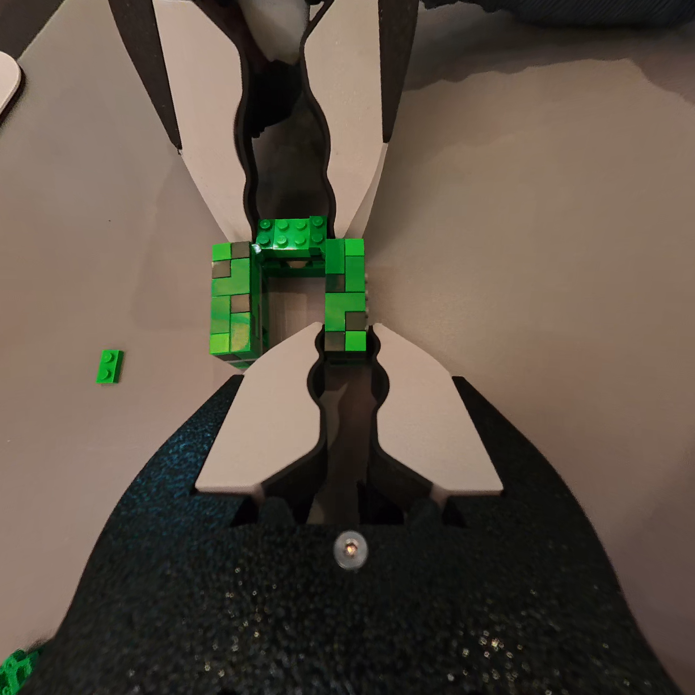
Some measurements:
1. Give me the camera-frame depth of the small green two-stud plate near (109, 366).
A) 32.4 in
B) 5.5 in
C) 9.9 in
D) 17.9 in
B) 5.5 in
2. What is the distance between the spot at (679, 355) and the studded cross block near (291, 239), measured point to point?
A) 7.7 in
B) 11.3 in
A) 7.7 in
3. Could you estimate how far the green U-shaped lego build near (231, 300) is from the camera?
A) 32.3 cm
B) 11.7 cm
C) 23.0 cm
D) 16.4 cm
B) 11.7 cm
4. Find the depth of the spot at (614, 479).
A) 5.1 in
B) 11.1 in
A) 5.1 in
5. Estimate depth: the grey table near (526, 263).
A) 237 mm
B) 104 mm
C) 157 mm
C) 157 mm
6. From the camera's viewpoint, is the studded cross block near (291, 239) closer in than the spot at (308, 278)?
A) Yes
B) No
A) Yes
